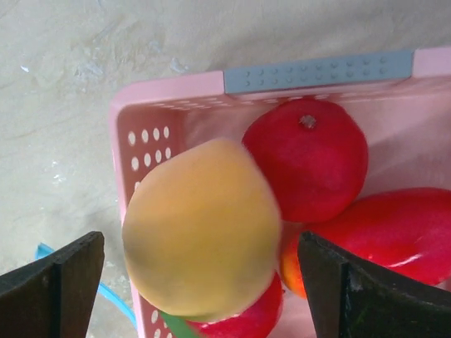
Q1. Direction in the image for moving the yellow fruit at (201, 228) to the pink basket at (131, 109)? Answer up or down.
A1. up

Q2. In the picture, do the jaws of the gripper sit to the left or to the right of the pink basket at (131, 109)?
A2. right

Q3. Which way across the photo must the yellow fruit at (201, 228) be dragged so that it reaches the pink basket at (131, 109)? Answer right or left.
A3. left

